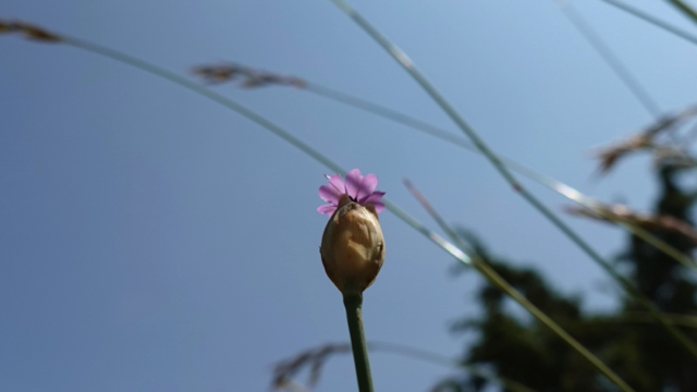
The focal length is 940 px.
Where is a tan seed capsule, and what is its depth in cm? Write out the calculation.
Location: (352, 246)
Endpoints: (347, 195), (351, 291)
Span in pixels = √((351 - 347)² + (291 - 195)²) = 96 px
Physical span ≈ 1.2 cm
Depth = focal length × physical span / span in pixels = 940 × 1.2 / 96 = 11.8 cm
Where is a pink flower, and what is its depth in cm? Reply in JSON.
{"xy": [352, 191], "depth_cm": 12.7}
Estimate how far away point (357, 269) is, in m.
0.12
